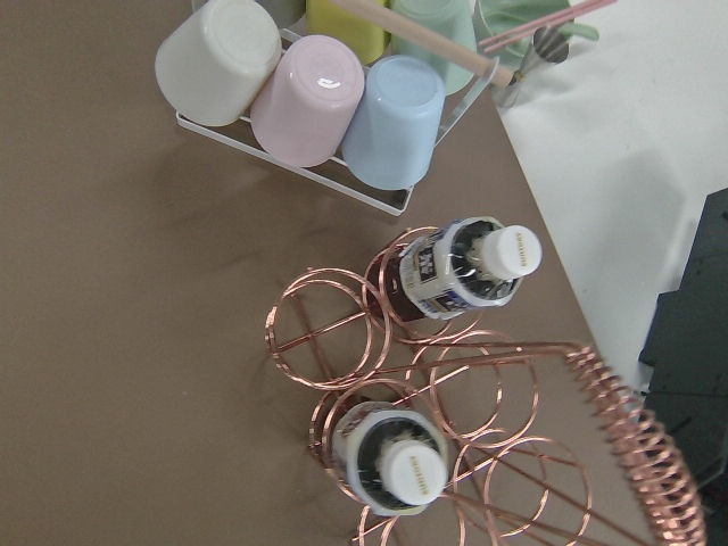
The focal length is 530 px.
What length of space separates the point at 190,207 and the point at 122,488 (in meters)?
0.242

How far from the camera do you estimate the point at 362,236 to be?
51.5 centimetres

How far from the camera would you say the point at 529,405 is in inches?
20.94

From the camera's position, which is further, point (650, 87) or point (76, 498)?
point (650, 87)

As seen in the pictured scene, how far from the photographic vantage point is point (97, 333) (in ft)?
1.446

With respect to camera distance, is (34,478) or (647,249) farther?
(647,249)

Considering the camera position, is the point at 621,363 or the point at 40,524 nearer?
the point at 40,524

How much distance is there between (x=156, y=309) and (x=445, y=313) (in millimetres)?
247

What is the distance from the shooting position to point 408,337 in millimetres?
511

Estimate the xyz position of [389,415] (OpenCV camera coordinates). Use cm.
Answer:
(1.9, 10.4, 39.5)

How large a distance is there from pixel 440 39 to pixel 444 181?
19.9 centimetres

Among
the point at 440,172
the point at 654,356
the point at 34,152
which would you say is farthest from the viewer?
the point at 654,356

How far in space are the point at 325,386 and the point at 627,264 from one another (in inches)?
18.41

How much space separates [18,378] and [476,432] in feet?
1.312

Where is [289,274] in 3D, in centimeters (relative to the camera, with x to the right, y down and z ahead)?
(-7.0, -0.1, 49.1)

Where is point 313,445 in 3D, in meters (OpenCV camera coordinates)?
(-0.045, 0.150, 0.470)

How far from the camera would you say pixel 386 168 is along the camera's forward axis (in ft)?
1.343

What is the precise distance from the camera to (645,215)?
73.5cm

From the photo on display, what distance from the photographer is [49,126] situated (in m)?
0.457

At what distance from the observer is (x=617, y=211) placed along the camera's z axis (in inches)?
28.48

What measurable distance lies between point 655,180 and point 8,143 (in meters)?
0.778

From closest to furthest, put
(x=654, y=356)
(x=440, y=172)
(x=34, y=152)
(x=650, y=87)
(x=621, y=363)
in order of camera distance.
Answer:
(x=34, y=152) < (x=440, y=172) < (x=654, y=356) < (x=621, y=363) < (x=650, y=87)

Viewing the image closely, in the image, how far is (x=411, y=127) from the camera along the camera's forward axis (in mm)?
379
